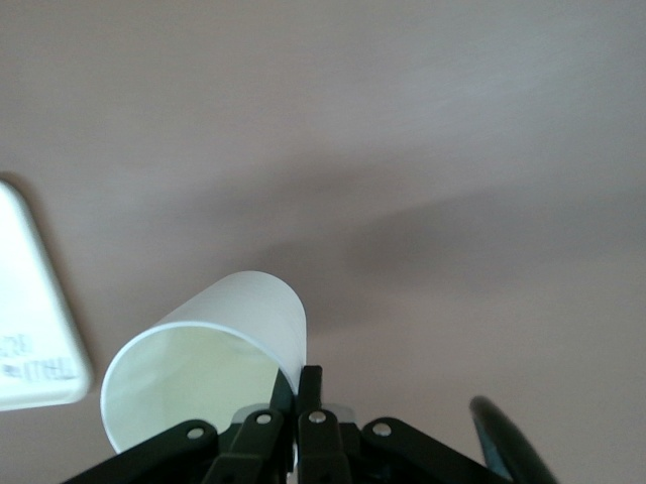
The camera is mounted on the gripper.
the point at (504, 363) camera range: 0.299 meters
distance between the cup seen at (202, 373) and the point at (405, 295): 0.162 meters
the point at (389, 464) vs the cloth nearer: not in this picture
